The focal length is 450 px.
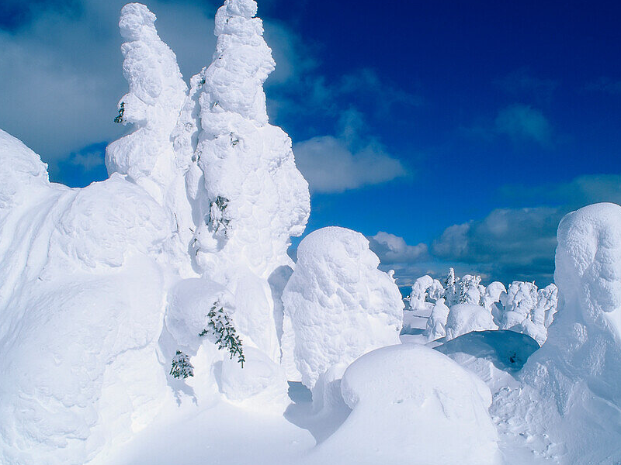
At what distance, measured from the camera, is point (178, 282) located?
40.7 ft

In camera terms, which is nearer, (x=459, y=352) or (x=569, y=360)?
(x=569, y=360)

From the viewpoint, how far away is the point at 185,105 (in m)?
16.3

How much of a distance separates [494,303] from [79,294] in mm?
47118

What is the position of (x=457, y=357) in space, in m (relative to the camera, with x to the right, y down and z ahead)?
(4.83, 4.12, 14.55)

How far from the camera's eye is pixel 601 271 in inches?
421

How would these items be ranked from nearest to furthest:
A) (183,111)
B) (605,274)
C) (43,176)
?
(605,274), (43,176), (183,111)

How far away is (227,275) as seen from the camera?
14.9 metres

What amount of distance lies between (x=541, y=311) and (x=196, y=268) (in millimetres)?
39077

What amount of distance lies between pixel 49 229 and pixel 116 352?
12.3ft

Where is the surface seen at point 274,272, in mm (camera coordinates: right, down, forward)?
(-1316, 1460, 16291)

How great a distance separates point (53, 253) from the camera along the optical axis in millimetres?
10978

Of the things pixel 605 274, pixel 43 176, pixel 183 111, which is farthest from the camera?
pixel 183 111

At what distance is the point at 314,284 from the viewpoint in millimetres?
14328

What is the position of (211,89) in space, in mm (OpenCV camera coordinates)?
(-3411, -4938, 15429)

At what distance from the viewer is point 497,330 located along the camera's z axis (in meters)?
15.6

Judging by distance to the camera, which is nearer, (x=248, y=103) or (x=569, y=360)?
(x=569, y=360)

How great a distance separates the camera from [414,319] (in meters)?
51.5

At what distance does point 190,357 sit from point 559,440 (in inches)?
365

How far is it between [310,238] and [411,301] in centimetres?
5275

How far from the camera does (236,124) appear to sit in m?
15.7

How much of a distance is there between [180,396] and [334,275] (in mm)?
5649
